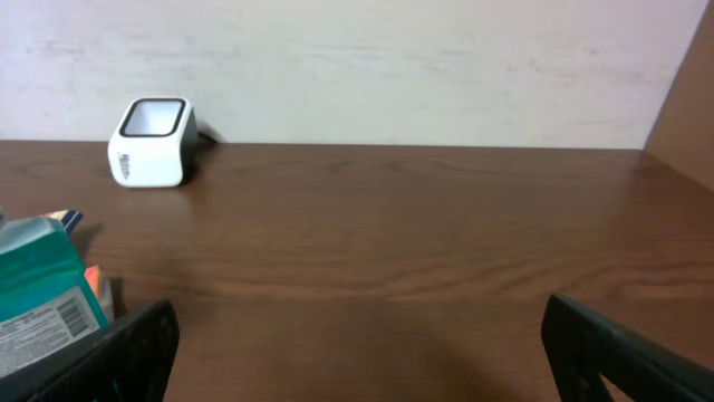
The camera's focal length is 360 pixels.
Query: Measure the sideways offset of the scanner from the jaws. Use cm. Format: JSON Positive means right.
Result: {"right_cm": -24.3}
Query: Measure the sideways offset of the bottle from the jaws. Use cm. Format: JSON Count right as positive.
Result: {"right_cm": -16.6}
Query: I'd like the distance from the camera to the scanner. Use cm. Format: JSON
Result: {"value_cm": 43.2}
